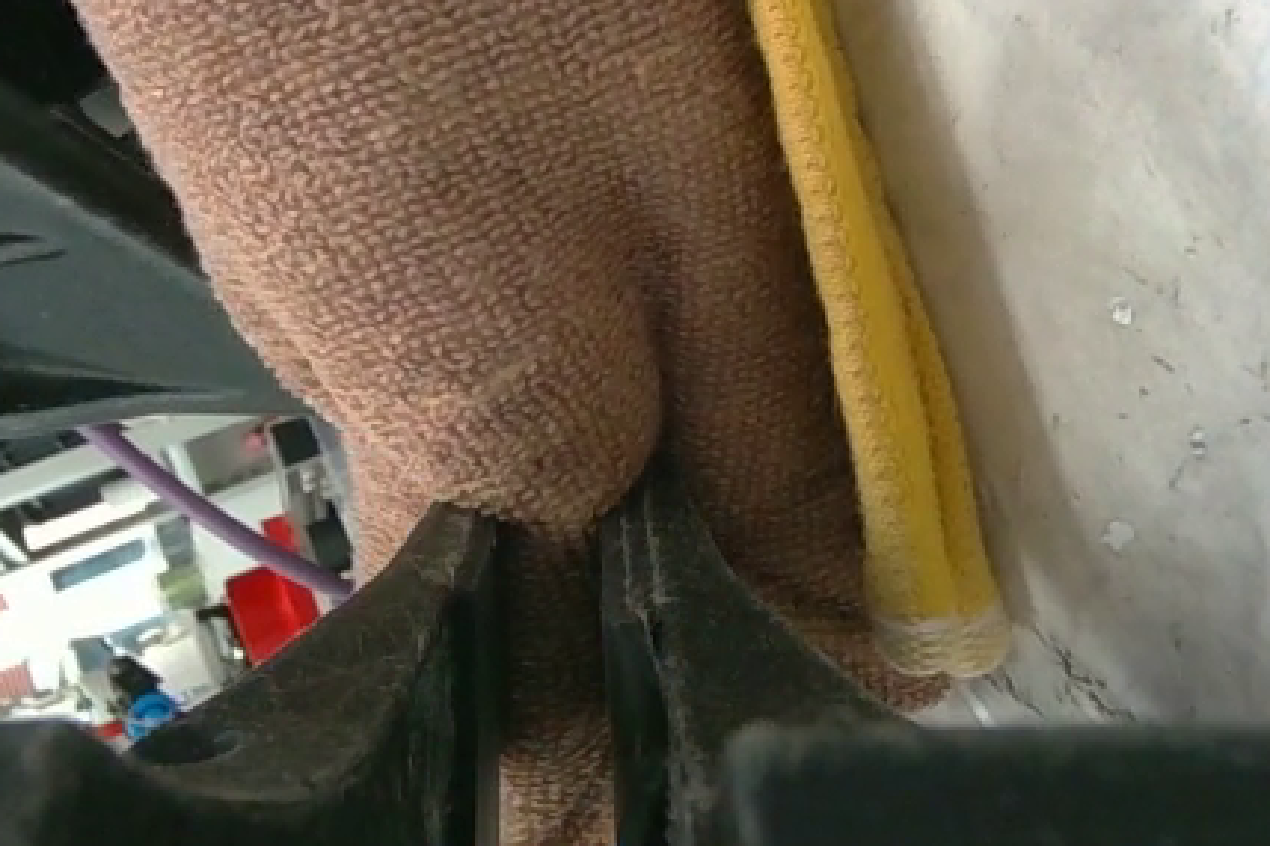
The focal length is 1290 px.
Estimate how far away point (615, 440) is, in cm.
12.3
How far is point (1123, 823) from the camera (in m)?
0.032
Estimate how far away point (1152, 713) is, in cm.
12.4
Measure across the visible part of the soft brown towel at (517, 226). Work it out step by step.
Actual size ≈ 5.5 cm
Endpoints: (266, 352), (767, 101)
Size in the image = √((767 − 266)² + (352 − 101)²) = 560 px
